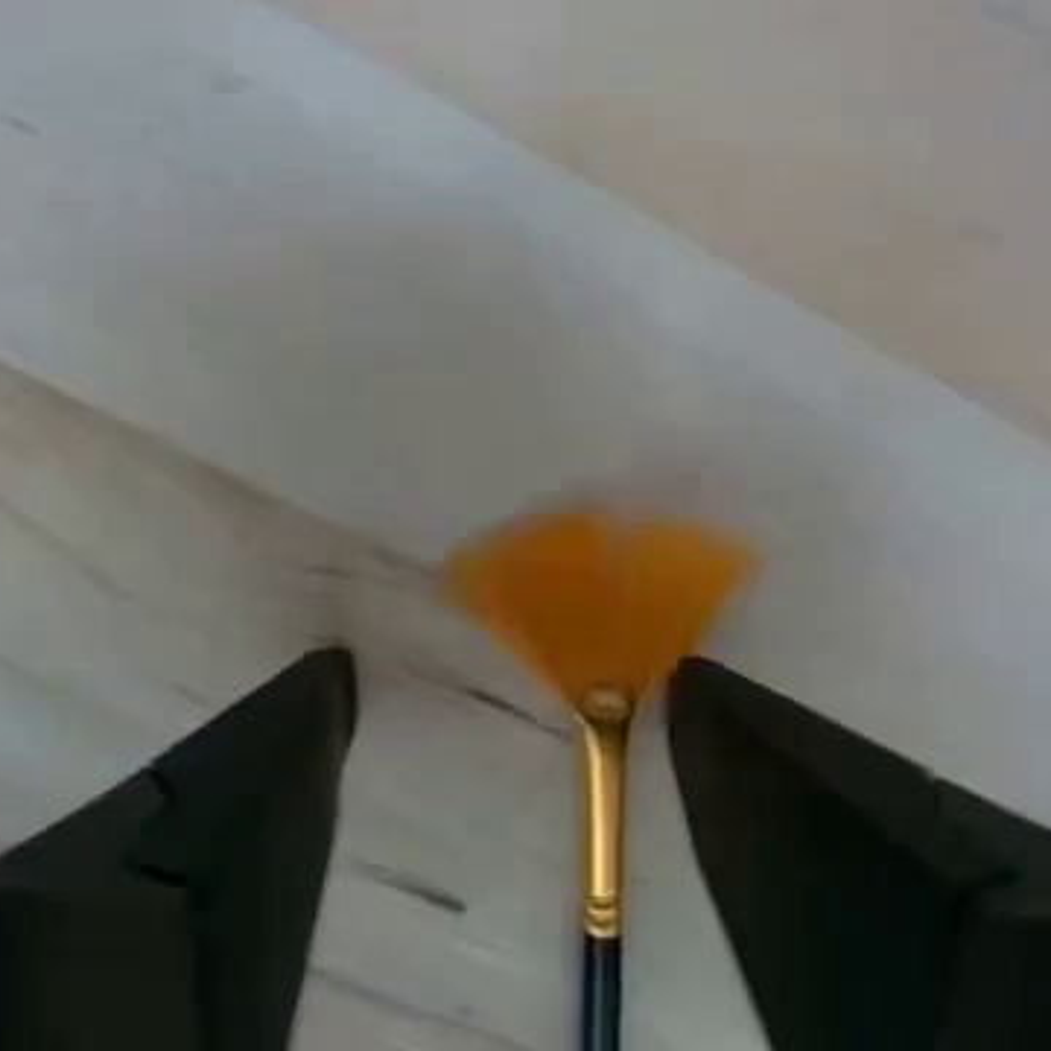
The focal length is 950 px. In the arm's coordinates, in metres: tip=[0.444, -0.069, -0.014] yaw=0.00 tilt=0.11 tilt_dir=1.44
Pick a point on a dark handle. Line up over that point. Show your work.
Dark handle: at (599, 947)
Where the gripper would land: (514, 692)
Error right in the picture ~ 0.011 m
Error up in the picture ~ -0.032 m
Picture right, in the arm's axes = (cos(yaw), sin(yaw)) = (cos(0.00), sin(0.00)) = (1.000, 0.000)
Picture up, in the arm's axes = (-sin(yaw), cos(yaw)) = (0.000, 1.000)
Move = error right * picture right + error up * picture up = 0.011 * (1.000, 0.000) + (-0.032) * (0.000, 1.000) = (0.011, -0.032) m
Goal = tip + move = (0.444, -0.069) + (0.011, -0.032) = (0.455, -0.101) m
Distance to move = sqrt(0.011**2 + (-0.032)**2) = 0.034 m
Already lined up (within 0.02 m)? 0.034 >= 0.02, so no
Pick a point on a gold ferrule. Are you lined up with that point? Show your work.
Gold ferrule: at (605, 710)
Where the gripper would land: (514, 692)
Error right in the picture ~ 0.010 m
Error up in the picture ~ -0.001 m
Picture right, in the arm's axes = (cos(yaw), sin(yaw)) = (cos(0.00), sin(0.00)) = (1.000, 0.000)
Picture up, in the arm's axes = (-sin(yaw), cos(yaw)) = (0.000, 1.000)
Move = error right * picture right + error up * picture up = 0.010 * (1.000, 0.000) + (-0.001) * (0.000, 1.000) = (0.010, -0.001) m
Goal = tip + move = (0.444, -0.069) + (0.010, -0.001) = (0.454, -0.070) m
Distance to move = sqrt(0.010**2 + (-0.001)**2) = 0.010 m
Lined up (within 0.02 m)? 0.010 < 0.02, so yes
